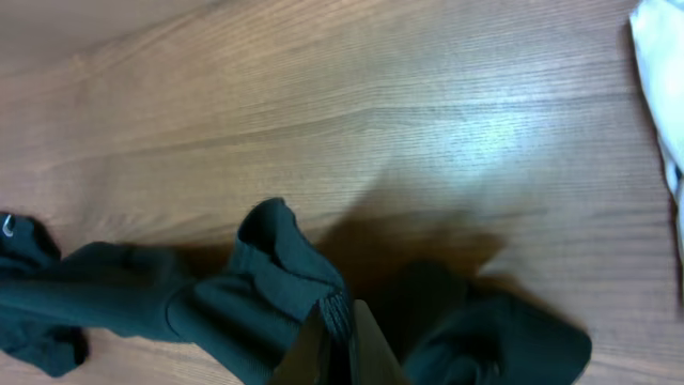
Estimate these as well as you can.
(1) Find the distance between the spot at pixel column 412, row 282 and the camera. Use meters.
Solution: 0.309 m
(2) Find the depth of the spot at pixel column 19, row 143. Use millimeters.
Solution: 612 mm
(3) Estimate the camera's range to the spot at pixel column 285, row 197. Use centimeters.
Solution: 38.7 cm
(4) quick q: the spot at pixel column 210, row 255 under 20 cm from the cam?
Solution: No
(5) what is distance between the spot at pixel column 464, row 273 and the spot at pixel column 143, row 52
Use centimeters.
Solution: 48.9 cm
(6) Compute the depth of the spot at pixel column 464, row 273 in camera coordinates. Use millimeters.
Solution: 313 mm
